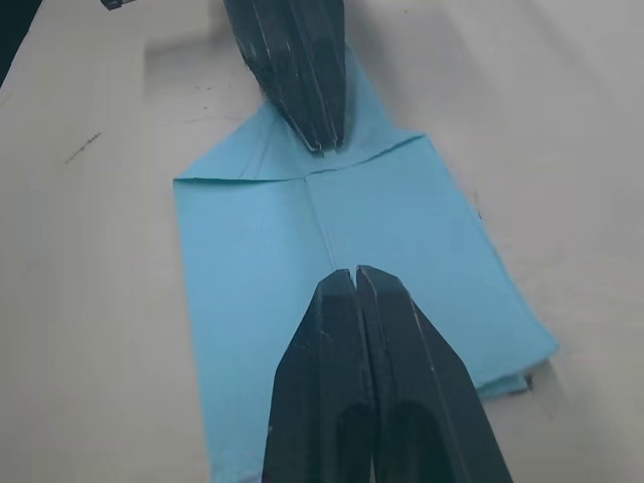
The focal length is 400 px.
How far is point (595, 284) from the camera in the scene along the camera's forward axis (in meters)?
0.103

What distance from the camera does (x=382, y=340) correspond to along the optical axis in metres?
0.066

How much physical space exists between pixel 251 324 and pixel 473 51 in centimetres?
13.2

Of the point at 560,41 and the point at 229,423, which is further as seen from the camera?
the point at 560,41

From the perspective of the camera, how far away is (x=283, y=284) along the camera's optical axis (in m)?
0.108

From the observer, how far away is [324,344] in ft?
0.215

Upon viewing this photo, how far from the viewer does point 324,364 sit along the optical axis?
6.2 centimetres

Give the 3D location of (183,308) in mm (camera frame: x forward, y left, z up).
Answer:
(110, 39, -20)

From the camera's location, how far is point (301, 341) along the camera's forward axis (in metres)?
0.070

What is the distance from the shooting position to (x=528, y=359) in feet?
0.305

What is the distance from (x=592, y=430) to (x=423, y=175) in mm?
78

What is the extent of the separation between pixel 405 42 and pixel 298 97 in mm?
64

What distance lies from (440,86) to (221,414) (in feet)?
0.422

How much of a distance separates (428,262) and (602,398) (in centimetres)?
5.1

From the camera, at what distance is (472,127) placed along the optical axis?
5.21 inches

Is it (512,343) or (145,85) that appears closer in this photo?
(512,343)

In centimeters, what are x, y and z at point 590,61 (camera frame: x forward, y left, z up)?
(14.5, -9.9, 6.6)

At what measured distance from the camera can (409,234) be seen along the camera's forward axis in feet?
0.373

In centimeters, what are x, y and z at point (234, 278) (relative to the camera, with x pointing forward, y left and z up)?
(11.1, 2.5, -1.1)
